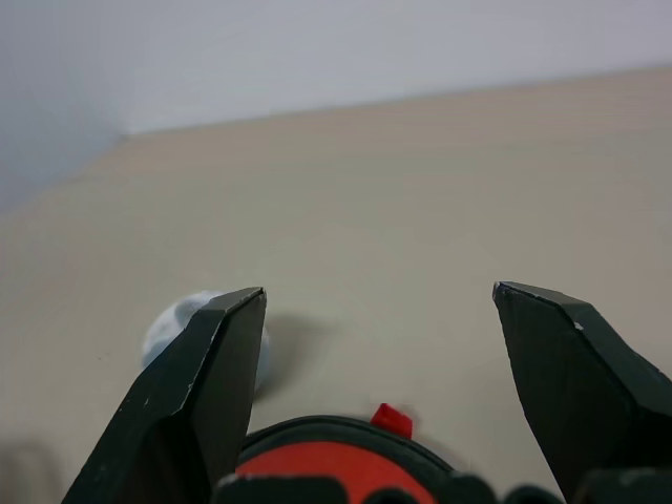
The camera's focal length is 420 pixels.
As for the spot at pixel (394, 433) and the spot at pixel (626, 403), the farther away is the spot at pixel (394, 433).
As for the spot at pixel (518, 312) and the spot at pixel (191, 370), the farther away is the spot at pixel (518, 312).
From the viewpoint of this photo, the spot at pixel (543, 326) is eight centimetres away.
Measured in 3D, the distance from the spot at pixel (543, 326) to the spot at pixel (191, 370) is six centimetres.
